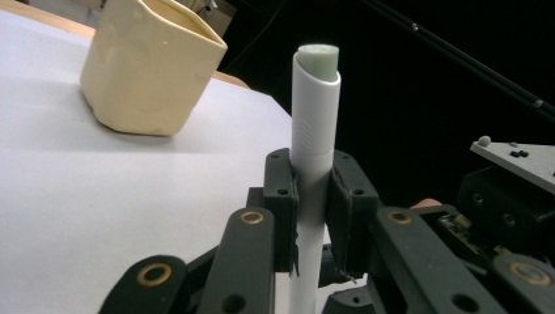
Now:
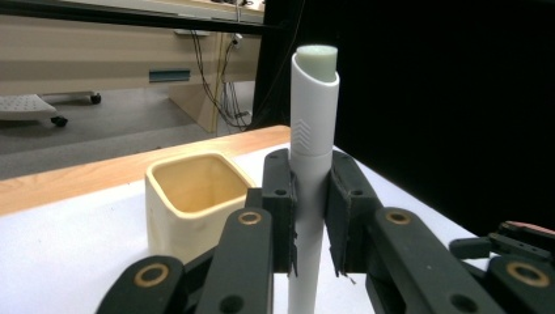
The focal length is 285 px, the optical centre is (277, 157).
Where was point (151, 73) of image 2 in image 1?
out of view
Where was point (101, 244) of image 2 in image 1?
[17, 56]
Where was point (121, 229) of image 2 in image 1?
[47, 57]
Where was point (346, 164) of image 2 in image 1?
on the gripper
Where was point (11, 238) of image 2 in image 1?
out of view
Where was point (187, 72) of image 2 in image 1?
hidden
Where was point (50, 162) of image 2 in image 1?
out of view
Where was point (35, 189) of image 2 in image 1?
out of view
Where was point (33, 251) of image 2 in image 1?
out of view
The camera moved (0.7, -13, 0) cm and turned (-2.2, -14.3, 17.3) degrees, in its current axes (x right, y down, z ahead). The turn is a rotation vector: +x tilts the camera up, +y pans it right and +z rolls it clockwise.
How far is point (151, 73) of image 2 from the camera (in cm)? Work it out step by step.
Same point in image 1: out of view, so can't triangulate
Estimated depth ≈ 135.6 cm
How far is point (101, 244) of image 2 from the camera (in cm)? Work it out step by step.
Same point in image 1: (17, 56)
Lens distortion: small
Corrected for the turn = (17, 56) rotated by (2.2, 14.3, -17.3) degrees = (107, 122)
Shift in y = 122 − 244 = -122 px
Pixels from centre = 122 − 157 = -35 px
Depth = (focal length × move down − pixels from centre × move ahead) ÷ shift = (285 × (-13) − (-35) × 0) ÷ (-122) = (-3705 − 0) ÷ (-122) = -3705 ÷ (-122) = 30.4 cm
